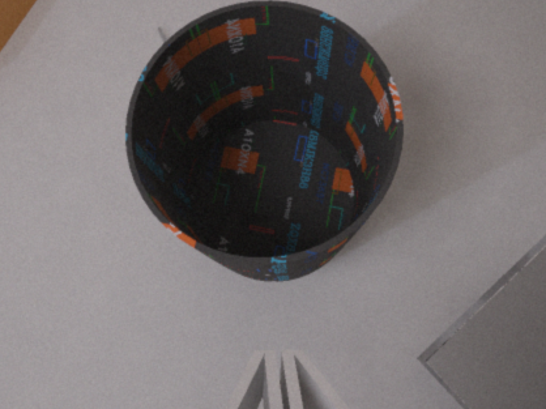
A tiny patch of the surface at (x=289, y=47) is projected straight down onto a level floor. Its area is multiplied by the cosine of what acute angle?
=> about 89°
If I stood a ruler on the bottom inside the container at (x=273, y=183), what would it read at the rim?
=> about 0.133 metres
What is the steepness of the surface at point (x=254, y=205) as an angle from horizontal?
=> about 0°
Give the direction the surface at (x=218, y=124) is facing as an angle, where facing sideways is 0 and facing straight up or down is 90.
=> about 1°
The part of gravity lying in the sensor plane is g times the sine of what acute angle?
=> about 11°
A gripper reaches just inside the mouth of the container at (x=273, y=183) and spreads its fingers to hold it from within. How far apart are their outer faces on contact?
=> about 0.101 metres
